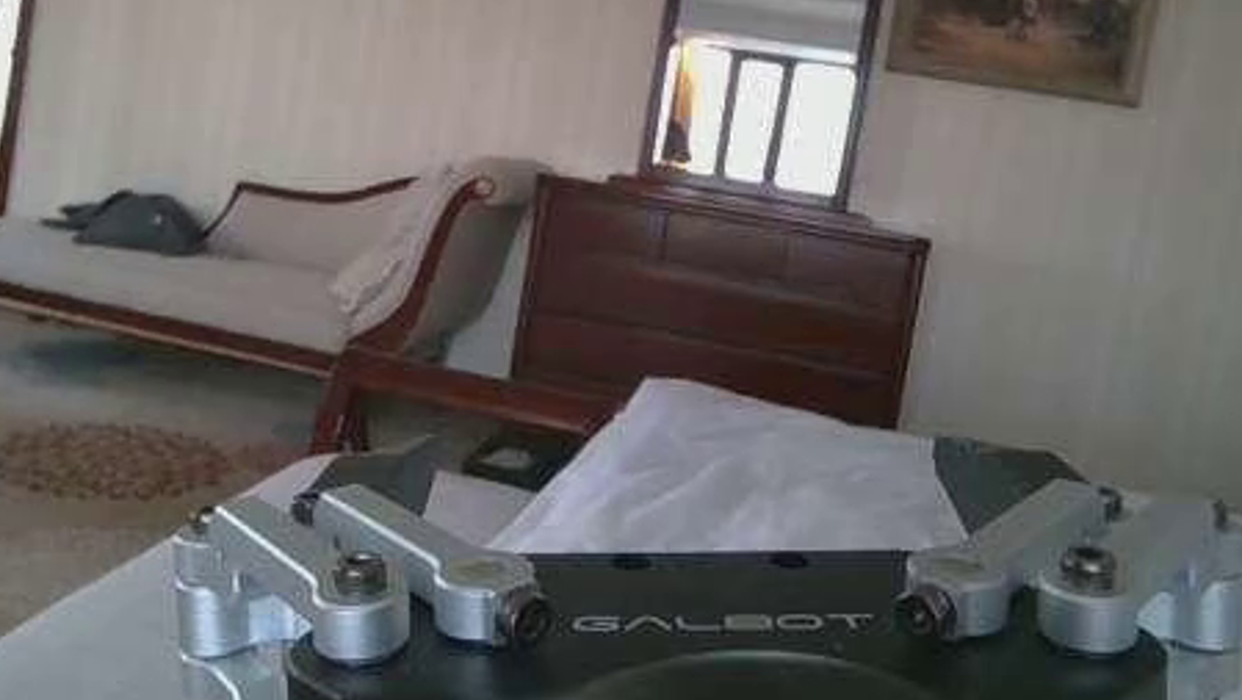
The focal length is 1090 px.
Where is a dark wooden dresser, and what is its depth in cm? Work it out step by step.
Position in the image: (770, 302)
Endpoints: (528, 273), (911, 330)
Apparent size = √((911 − 528)² + (330 − 273)²) = 387 px
True size ≈ 113.2 cm
Depth = focal length × true size / apparent size = 1090 × 113.2 / 387 = 318.8 cm
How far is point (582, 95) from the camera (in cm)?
371.5
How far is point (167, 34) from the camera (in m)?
3.929
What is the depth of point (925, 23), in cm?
352.6
